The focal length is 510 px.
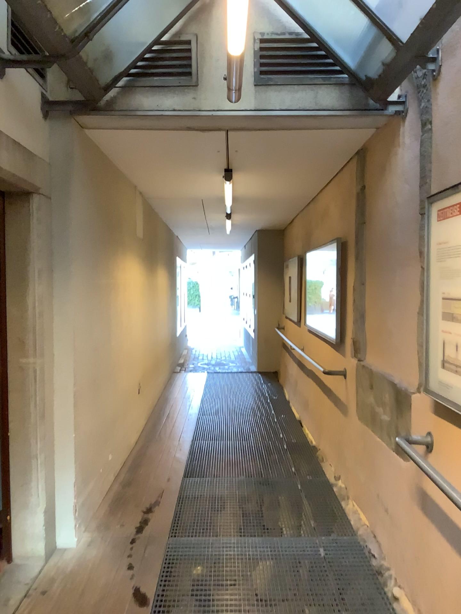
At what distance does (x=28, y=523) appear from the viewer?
292 centimetres

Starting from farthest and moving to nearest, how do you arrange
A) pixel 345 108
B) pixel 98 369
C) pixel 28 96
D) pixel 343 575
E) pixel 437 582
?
1. pixel 98 369
2. pixel 345 108
3. pixel 343 575
4. pixel 28 96
5. pixel 437 582

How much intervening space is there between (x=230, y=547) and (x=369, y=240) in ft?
7.41

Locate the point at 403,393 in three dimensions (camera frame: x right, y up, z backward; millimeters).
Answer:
(957, -491, -2861)

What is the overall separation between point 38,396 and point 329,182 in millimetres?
3151

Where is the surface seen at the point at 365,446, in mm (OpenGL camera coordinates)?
(929, -981, -3574)

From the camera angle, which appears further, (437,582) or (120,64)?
(120,64)

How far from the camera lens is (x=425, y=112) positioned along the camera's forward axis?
245 cm

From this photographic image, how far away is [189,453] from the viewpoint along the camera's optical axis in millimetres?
4812

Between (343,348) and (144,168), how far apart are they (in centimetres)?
224

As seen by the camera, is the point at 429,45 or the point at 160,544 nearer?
the point at 429,45

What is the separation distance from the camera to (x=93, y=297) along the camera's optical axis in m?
3.57

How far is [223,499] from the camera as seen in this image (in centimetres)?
381

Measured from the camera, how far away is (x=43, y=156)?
112 inches

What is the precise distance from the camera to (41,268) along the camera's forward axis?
2.91 m

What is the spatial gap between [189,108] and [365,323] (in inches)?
76.6

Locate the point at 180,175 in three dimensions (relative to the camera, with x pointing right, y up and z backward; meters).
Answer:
(-0.45, 1.15, -4.54)

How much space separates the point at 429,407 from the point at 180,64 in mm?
2347

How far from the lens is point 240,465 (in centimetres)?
450

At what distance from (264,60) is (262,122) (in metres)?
0.37

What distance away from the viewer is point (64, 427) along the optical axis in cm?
312

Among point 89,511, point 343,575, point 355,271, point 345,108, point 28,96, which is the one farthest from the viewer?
point 355,271
